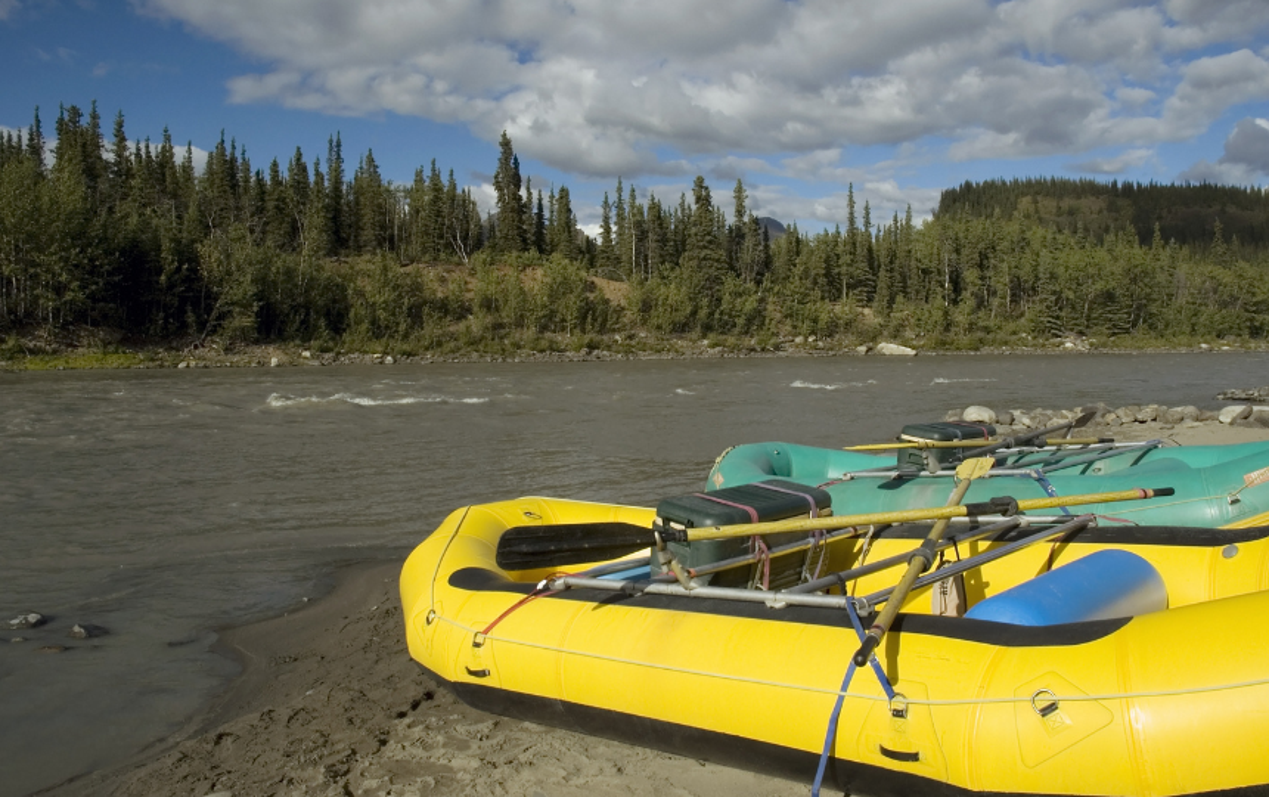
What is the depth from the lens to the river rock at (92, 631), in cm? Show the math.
Edge pixels: (70, 631), (108, 631)
Actual span across the line of sight: about 27.1 cm
Span in pixels = 108 - 70 = 38 px
Focal length: about 840 px
Depth = focal length * actual span / span in pixels = 840 * 27.1 / 38 = 599.1 cm
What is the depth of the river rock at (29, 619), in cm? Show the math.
Edge pixels: (8, 625), (46, 617)
Actual span across the line of sight: about 28.7 cm
Span in pixels = sqrt((46 - 8)^2 + (625 - 617)^2) = 39 px
Depth = focal length * actual span / span in pixels = 840 * 28.7 / 39 = 618.2 cm
